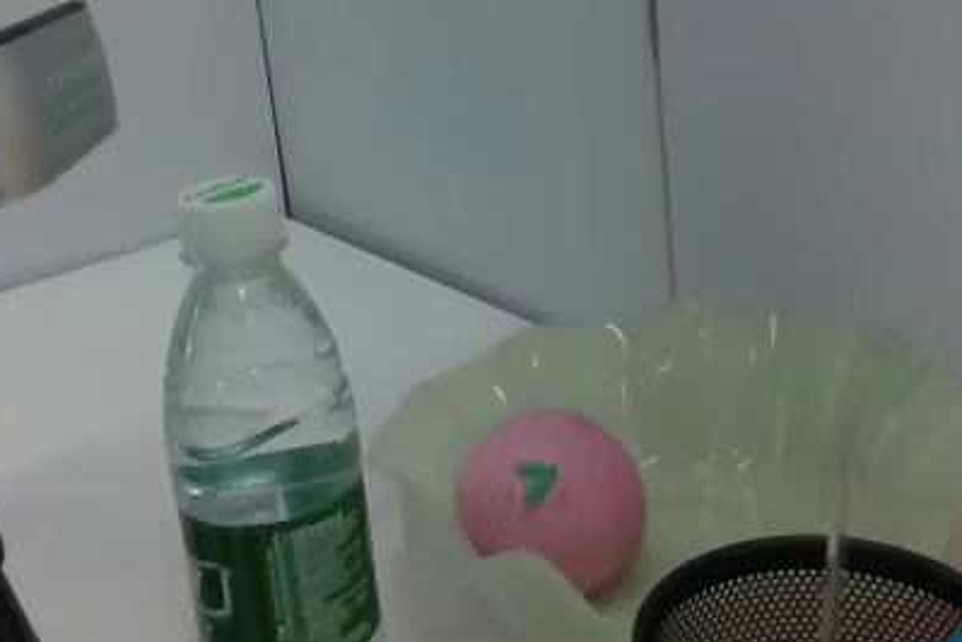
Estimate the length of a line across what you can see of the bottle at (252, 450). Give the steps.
Actual size ≈ 5.8 cm
Edges: (169, 461), (360, 438)
Apparent size = √((360 - 169)² + (461 - 438)²) = 192 px
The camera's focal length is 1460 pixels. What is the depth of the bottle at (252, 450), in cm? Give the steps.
Depth = focal length × actual size / apparent size = 1460 × 5.8 / 192 = 44.1 cm
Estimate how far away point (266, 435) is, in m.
0.431
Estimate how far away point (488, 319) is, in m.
0.773
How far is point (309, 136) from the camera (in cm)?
94.4
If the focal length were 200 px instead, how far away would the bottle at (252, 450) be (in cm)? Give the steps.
Depth = focal length × actual size / apparent size = 200 × 5.8 / 192 = 6.0 cm
